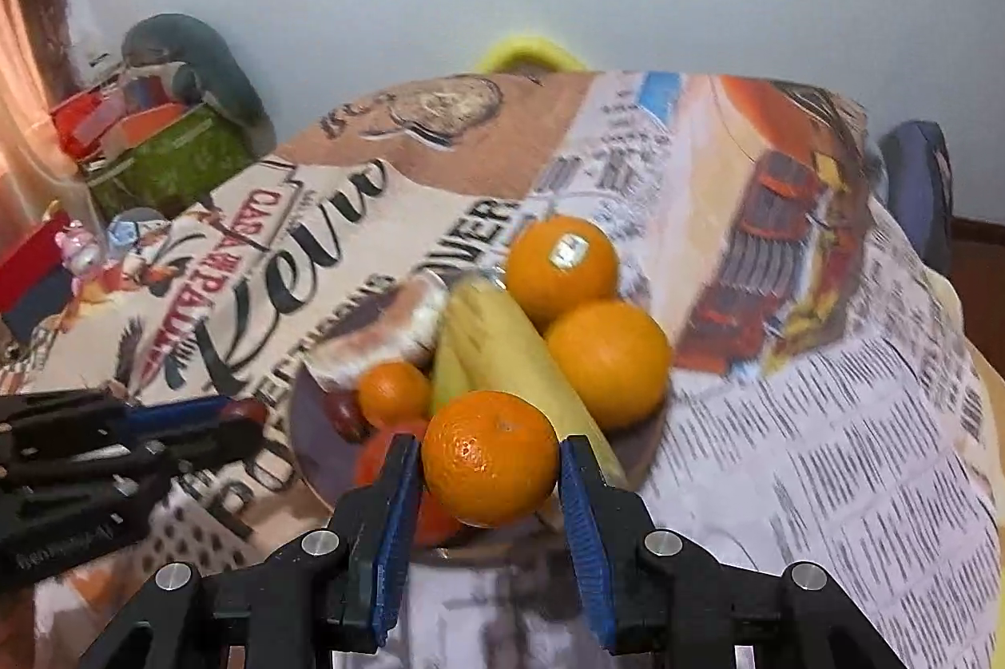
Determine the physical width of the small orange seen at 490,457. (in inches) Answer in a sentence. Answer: Edge to edge, the small orange seen at 490,457 spans 1.3 in.
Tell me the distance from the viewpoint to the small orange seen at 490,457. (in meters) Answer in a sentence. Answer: The camera sees the small orange seen at 490,457 at a depth of 0.109 m.
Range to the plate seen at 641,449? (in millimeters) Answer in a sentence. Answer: From the viewpoint of this photo, the plate seen at 641,449 is 210 mm away.
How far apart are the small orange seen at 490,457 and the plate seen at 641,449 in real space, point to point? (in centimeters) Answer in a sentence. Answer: A string stretched from the small orange seen at 490,457 to the plate seen at 641,449 would measure 12.5 cm.
